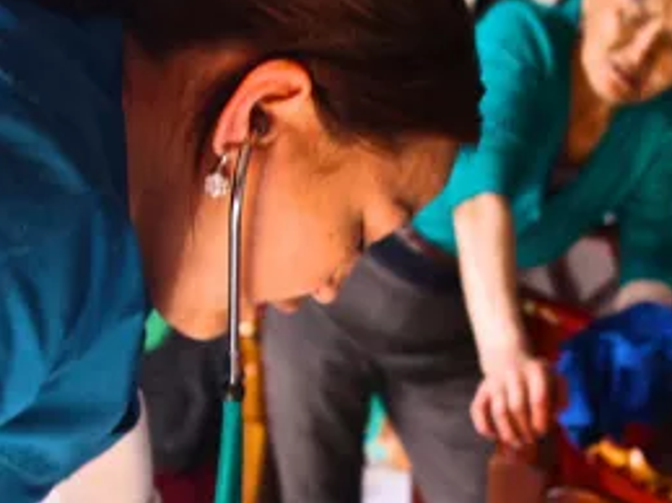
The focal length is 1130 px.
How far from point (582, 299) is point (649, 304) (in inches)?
33.5

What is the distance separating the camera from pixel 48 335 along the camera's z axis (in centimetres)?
49

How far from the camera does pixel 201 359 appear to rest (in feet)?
6.41

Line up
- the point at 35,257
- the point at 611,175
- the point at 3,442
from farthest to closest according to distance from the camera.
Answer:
the point at 611,175 → the point at 3,442 → the point at 35,257

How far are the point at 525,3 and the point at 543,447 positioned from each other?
57 centimetres

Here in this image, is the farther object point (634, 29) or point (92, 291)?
point (634, 29)

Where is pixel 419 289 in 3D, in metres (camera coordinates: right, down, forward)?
(0.12, 0.05, 1.61)

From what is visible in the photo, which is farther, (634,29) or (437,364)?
(437,364)

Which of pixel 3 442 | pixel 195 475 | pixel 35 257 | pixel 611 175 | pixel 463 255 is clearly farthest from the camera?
pixel 195 475

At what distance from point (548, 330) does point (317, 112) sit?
1.54 m

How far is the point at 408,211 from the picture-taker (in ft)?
2.10

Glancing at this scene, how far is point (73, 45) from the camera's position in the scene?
0.52 meters

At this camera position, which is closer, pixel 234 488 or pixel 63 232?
pixel 63 232

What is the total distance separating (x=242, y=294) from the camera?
61cm

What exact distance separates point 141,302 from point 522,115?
0.85 meters

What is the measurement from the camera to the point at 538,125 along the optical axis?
4.52ft

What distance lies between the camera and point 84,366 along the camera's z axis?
60 centimetres

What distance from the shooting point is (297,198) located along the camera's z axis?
1.89 feet

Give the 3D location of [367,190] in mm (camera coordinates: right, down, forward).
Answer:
(17, -31, 593)

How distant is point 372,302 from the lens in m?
1.64

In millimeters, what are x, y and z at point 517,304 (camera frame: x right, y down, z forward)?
(195, 57, 1212)

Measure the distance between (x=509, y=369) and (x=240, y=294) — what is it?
55cm

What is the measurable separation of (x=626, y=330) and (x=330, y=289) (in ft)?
2.78
